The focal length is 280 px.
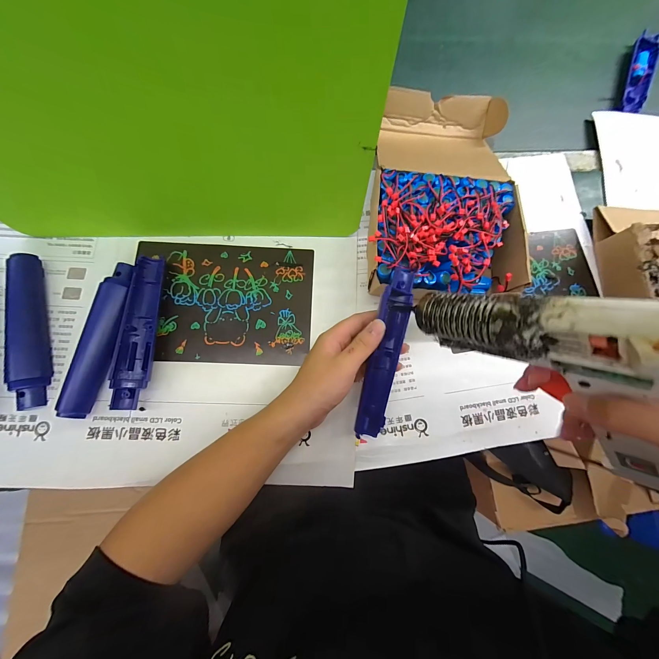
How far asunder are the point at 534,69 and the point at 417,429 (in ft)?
1.94

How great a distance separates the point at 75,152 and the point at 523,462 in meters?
1.02

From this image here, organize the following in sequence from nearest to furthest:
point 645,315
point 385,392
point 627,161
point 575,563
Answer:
point 645,315
point 385,392
point 627,161
point 575,563

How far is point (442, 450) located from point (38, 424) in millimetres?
419

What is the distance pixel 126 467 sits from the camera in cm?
27.8

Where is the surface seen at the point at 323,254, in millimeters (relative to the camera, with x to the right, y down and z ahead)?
(-7, -94, 347)

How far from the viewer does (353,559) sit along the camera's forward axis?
36.4 cm

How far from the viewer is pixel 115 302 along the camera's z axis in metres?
0.30

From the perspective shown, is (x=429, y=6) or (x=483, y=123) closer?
(x=483, y=123)

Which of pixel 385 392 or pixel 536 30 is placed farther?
pixel 536 30

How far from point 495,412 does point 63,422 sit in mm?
461

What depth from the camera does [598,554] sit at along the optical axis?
0.91m

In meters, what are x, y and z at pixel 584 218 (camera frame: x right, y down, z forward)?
(0.350, -0.153, 0.380)

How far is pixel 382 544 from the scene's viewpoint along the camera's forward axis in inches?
14.74

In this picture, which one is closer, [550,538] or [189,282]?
[189,282]

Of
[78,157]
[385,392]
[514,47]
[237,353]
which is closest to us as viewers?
[385,392]

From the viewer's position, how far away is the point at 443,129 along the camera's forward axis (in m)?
0.40

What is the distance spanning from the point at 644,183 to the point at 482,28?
13.81 inches

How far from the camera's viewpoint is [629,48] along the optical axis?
17.90 inches

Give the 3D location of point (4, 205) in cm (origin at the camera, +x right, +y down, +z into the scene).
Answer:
(-34.5, -13.1, 29.3)

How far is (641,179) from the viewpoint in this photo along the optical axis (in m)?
0.39

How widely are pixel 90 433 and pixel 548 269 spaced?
567 millimetres

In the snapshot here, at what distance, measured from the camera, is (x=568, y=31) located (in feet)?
1.51
